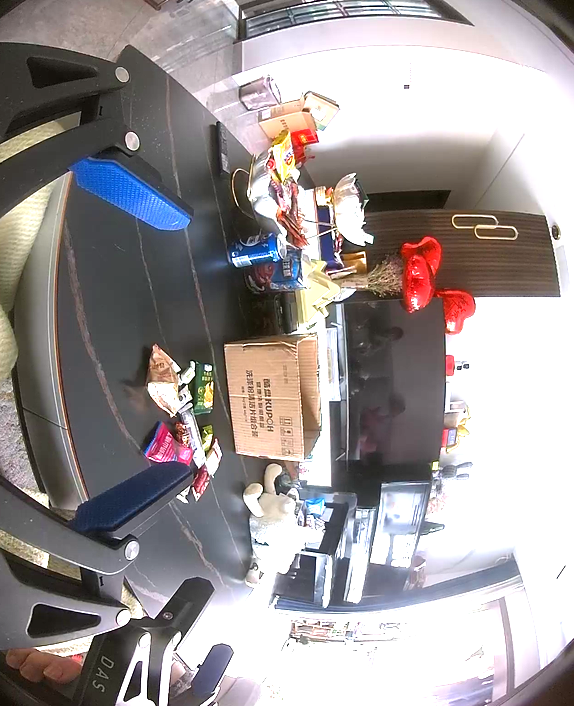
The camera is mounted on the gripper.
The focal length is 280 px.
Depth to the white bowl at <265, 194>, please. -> 50.4 centimetres
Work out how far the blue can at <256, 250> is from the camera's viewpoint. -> 53.1 centimetres
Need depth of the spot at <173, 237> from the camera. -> 39.3 centimetres
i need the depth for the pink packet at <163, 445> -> 34.7 centimetres
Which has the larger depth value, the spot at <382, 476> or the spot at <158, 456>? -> the spot at <382, 476>
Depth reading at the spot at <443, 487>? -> 178.6 centimetres
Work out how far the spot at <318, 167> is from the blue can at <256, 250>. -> 306.7 centimetres
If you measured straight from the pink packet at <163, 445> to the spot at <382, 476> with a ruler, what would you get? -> 187.9 centimetres
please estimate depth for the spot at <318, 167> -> 280.7 centimetres
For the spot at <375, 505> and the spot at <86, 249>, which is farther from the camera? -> the spot at <375, 505>
